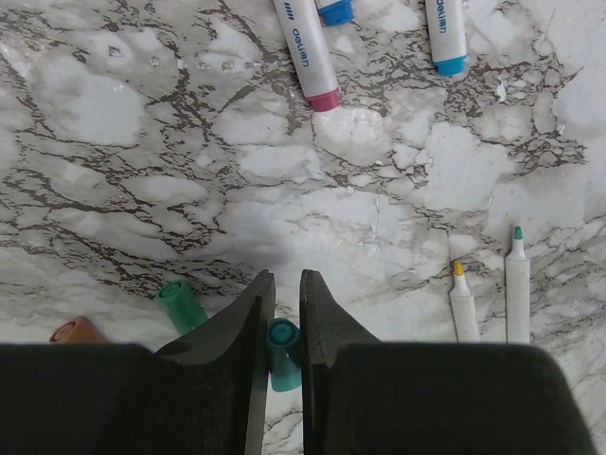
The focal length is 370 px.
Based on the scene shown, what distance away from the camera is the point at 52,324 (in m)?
0.130

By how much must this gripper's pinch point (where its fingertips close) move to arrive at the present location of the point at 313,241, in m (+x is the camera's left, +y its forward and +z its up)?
(-0.010, 0.014, 0.015)

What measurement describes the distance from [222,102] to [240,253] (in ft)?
0.190

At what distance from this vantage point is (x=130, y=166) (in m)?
0.123

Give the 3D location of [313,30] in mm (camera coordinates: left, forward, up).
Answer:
(-2, 122, 66)

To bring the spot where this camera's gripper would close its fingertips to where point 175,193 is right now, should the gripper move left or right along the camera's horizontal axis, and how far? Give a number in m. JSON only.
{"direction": "left", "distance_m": 0.040}

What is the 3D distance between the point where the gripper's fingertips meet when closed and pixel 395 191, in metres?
0.065

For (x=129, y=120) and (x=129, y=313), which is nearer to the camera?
(x=129, y=120)

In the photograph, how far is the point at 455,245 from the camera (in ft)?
0.661

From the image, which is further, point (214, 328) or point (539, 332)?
point (539, 332)

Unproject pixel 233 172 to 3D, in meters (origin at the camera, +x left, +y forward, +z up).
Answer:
(0.027, 0.138, 0.022)

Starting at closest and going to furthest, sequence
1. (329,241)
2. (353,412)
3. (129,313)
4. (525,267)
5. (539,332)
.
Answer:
1. (353,412)
2. (129,313)
3. (329,241)
4. (525,267)
5. (539,332)

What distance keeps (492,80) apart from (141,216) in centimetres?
16.6

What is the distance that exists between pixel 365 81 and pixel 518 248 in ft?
0.452

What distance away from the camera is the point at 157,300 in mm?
143

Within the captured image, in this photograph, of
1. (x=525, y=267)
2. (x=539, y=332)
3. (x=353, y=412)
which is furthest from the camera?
(x=539, y=332)

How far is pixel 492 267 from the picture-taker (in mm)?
221

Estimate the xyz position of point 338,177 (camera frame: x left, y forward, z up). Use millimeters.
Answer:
(-14, 157, 23)

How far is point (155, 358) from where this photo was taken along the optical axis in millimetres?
37

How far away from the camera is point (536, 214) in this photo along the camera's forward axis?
221 millimetres

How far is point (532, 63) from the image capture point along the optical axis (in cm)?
18.0

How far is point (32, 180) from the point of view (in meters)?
0.114

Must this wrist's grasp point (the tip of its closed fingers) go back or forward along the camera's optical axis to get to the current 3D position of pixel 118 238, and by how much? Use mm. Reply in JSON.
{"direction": "back", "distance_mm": 19}

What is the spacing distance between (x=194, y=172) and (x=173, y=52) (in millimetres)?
39
